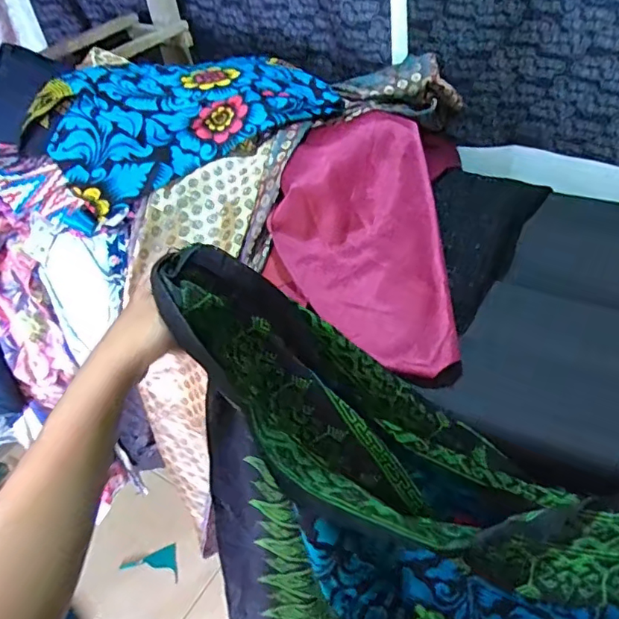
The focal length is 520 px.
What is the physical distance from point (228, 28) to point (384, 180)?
70.2 cm

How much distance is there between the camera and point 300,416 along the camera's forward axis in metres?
0.477

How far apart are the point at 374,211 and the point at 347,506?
0.434 metres

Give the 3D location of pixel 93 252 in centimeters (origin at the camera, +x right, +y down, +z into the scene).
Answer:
(-29.6, -7.8, 72.1)

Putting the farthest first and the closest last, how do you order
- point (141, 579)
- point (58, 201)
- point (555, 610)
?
1. point (141, 579)
2. point (58, 201)
3. point (555, 610)

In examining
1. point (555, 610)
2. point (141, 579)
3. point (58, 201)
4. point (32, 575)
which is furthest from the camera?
point (141, 579)

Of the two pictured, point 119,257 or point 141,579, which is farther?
point 141,579

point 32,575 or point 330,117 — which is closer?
point 32,575

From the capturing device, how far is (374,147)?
80.3cm

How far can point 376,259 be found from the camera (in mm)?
710

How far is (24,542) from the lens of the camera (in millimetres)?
323

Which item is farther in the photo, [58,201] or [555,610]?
[58,201]

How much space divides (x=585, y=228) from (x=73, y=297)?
29.89 inches

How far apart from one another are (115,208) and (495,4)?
70.5cm

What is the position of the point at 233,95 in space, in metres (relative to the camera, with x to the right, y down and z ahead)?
(-0.116, -0.324, 0.796)

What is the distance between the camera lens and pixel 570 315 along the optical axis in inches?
29.92

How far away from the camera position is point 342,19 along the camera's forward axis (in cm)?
100.3

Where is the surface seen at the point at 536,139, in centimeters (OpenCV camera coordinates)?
(43.8, -32.9, 101.2)

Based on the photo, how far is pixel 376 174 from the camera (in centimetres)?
77.6

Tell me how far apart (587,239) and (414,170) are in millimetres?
276

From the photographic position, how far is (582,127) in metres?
0.938

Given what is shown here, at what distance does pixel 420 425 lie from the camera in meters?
0.530

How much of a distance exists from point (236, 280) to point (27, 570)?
23.3cm
